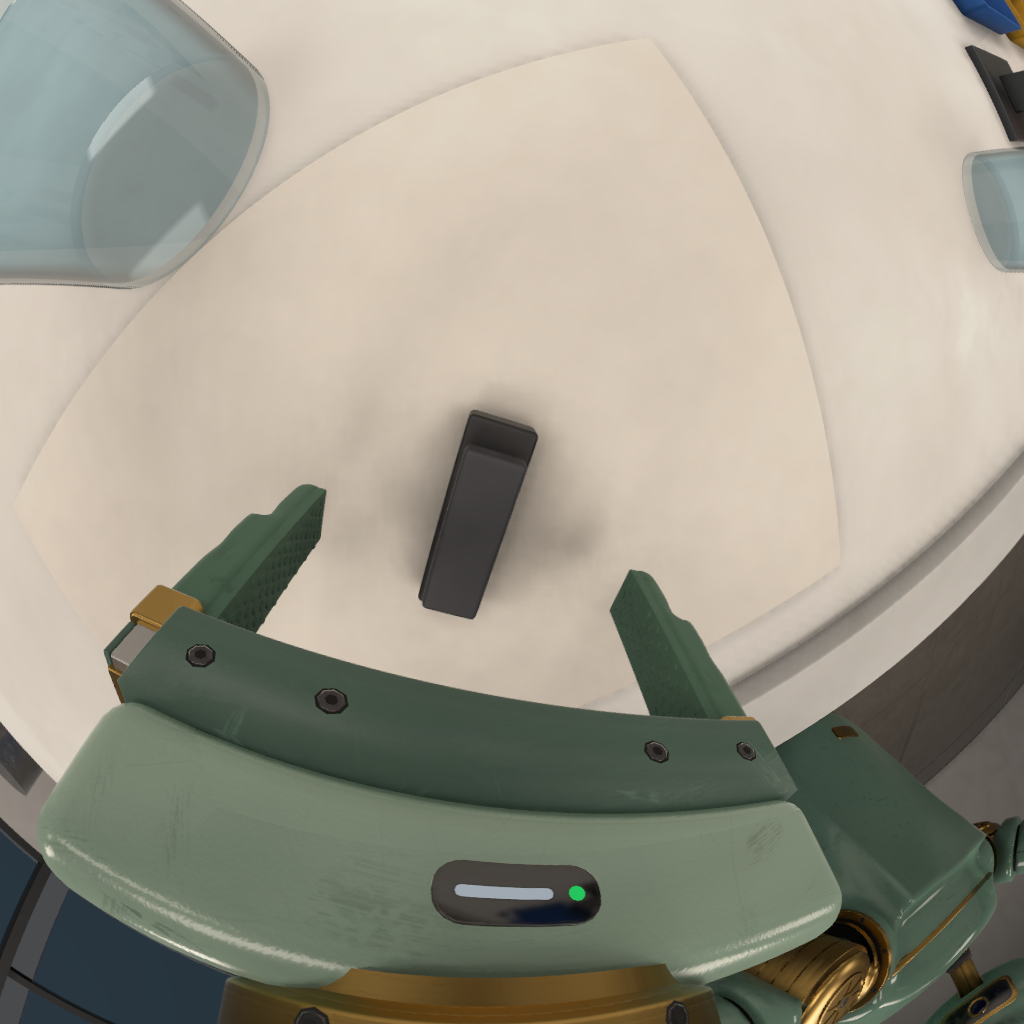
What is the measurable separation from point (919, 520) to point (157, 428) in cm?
45.6

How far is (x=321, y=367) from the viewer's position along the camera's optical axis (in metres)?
0.150

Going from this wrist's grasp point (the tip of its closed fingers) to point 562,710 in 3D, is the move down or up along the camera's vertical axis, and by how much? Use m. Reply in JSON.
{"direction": "down", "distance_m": 0.017}

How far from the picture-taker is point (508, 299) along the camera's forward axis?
0.146 m

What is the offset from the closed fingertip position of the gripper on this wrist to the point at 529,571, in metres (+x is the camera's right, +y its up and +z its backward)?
(0.020, -0.011, -0.037)

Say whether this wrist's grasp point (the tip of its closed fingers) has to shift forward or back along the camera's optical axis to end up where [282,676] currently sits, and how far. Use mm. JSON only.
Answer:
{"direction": "back", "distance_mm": 99}

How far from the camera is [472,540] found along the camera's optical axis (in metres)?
0.155

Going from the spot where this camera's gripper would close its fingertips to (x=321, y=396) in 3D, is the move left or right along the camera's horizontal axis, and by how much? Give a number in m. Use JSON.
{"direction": "left", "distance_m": 0.062}

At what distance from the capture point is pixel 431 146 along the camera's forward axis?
0.396ft

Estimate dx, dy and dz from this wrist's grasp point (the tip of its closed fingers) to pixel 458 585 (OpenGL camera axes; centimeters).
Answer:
(-0.8, -1.2, -1.0)

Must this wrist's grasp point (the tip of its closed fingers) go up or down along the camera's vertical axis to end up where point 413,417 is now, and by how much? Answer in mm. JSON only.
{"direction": "up", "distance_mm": 51}

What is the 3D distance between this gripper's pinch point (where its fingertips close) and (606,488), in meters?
0.062

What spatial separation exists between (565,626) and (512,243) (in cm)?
16.6

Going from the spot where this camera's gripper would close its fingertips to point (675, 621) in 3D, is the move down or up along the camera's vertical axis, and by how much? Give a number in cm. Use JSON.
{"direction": "down", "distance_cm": 1.9}

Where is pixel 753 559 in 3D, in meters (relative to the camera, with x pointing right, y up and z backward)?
(0.121, -0.024, -0.195)

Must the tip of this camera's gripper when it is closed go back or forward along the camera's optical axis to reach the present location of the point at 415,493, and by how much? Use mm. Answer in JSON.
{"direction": "forward", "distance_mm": 20}

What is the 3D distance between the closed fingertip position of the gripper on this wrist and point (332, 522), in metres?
0.068

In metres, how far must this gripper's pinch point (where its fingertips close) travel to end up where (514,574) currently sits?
0.041

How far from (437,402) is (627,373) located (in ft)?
0.242

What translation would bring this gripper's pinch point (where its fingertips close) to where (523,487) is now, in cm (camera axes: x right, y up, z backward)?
(1.7, 2.5, -2.2)
